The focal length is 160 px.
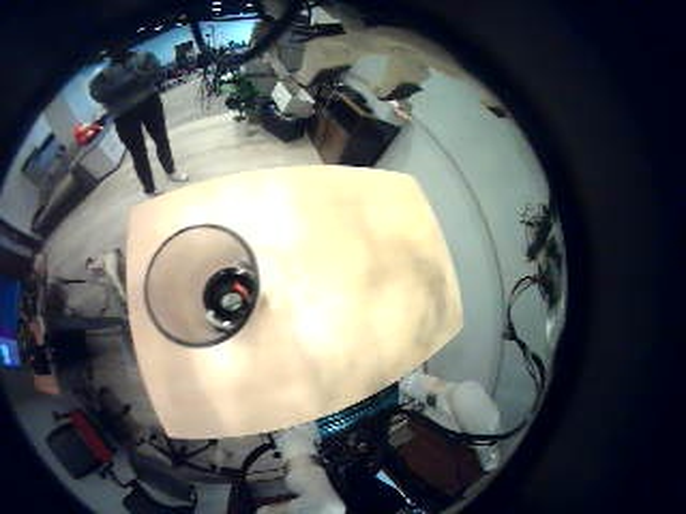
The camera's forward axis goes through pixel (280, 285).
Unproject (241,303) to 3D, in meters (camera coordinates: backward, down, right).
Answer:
(-0.226, 0.026, -0.055)

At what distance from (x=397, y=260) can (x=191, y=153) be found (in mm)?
2049

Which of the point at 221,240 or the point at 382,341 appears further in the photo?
the point at 382,341

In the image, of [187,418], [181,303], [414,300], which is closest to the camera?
[181,303]

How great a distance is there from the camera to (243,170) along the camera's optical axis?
4.162 ft

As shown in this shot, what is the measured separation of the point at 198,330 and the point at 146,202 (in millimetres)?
521

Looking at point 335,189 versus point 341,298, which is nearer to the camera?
point 341,298

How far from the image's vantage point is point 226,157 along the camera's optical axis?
127.8 cm

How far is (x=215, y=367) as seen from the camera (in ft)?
1.14

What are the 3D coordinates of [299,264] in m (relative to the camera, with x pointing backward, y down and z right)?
(-0.404, -0.052, 0.050)

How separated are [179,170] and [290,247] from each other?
1.69m

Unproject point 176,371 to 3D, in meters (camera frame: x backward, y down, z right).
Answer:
(-0.333, 0.221, -0.261)

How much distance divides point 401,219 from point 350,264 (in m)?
0.31

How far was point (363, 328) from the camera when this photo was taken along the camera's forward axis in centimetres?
39.6

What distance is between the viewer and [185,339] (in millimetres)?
147

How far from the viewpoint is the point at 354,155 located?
1.06m

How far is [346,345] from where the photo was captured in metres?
0.39

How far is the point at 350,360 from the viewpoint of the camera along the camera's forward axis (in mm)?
380

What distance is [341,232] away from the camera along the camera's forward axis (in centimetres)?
43.1

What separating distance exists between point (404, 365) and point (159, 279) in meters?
0.62

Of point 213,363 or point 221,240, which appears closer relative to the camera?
point 221,240

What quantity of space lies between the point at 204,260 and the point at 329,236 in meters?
0.36

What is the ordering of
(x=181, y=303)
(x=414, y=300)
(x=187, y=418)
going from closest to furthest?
1. (x=181, y=303)
2. (x=187, y=418)
3. (x=414, y=300)
